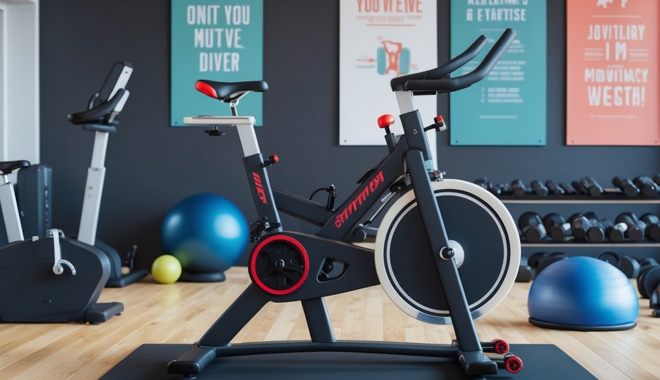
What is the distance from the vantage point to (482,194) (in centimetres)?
246

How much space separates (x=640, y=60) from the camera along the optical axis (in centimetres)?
548

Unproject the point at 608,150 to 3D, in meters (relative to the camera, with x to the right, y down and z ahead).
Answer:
(2.13, -0.31, 5.51)

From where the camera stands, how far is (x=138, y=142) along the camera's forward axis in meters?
5.54

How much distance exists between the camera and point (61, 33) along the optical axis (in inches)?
218

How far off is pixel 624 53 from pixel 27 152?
463 cm

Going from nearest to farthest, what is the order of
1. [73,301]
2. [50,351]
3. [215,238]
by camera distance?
1. [50,351]
2. [73,301]
3. [215,238]

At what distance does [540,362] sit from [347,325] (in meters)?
1.08

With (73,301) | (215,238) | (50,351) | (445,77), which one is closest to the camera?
(445,77)

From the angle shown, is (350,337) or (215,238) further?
(215,238)

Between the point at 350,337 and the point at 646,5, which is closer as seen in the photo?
the point at 350,337

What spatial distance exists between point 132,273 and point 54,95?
5.34 feet

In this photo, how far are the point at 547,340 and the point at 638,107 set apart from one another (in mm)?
2988

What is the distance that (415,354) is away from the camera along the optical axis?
264cm

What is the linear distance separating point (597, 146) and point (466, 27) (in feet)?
4.44

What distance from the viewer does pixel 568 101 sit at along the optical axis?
5474mm

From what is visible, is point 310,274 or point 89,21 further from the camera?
point 89,21

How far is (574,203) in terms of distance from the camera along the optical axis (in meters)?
5.51

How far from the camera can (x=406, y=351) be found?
8.65 ft

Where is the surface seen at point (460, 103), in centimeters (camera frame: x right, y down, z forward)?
(99, -66, 546)

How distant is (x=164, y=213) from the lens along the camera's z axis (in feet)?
18.3

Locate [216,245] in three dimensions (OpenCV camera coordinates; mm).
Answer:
(-771, 375, 4845)

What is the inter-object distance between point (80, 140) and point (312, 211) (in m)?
3.54
